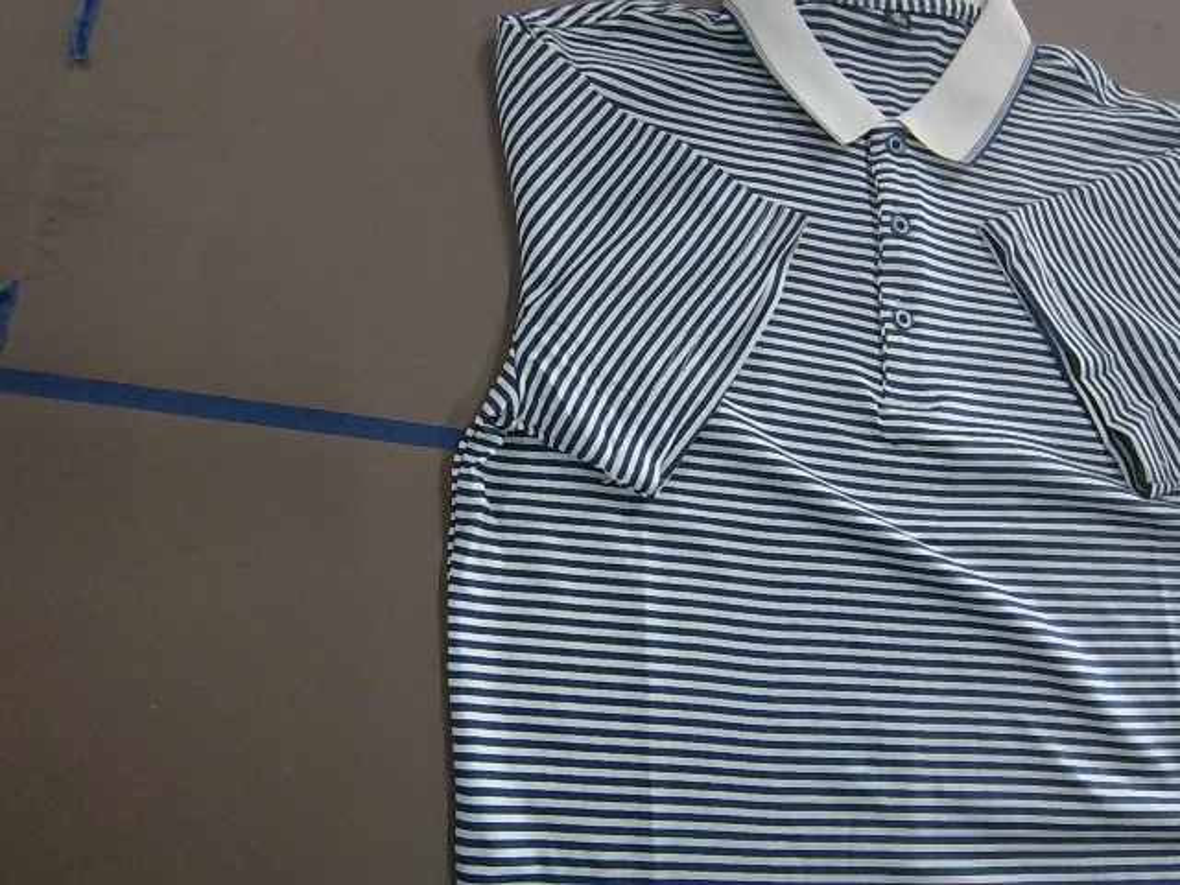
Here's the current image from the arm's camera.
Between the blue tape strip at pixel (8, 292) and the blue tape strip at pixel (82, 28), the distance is 13 cm.
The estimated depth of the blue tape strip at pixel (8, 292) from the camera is 35 cm.
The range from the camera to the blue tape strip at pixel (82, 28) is 38 cm.
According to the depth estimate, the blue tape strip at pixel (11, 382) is 34 cm from the camera.
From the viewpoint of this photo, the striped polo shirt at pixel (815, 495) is 39 cm away.
